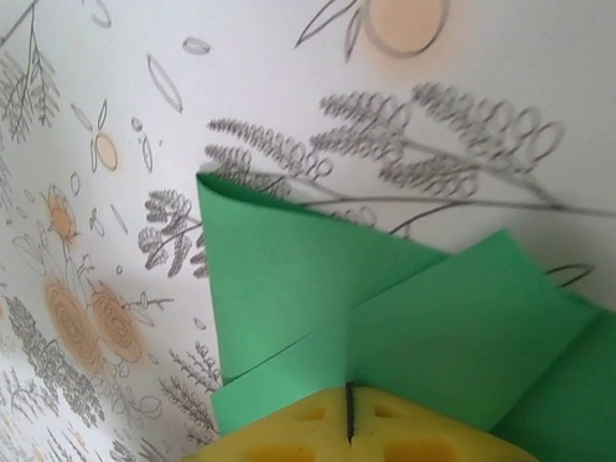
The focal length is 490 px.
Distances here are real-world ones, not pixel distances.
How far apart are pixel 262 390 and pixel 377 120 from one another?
72 mm

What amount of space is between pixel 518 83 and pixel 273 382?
81 millimetres

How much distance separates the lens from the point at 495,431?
73mm

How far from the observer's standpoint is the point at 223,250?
0.339 feet

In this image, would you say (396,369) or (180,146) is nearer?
(396,369)

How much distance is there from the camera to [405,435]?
70mm

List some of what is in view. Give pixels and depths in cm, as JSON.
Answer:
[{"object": "sheet", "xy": [317, 289], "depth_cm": 8.8}]

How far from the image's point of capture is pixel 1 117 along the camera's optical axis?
16.1 centimetres

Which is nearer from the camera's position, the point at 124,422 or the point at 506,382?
the point at 506,382

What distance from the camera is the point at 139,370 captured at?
0.163m

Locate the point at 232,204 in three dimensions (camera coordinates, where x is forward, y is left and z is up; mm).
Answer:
(95, 15, 5)

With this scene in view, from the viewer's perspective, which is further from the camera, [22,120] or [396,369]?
[22,120]

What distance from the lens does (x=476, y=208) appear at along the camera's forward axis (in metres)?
0.063

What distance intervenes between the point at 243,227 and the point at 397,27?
4.9 cm

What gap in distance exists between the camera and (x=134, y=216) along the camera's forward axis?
0.414ft

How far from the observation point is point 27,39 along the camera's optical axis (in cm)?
13.0

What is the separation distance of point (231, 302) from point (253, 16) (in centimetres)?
6.0

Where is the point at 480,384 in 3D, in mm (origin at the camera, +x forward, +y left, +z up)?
(71, -26, -23)
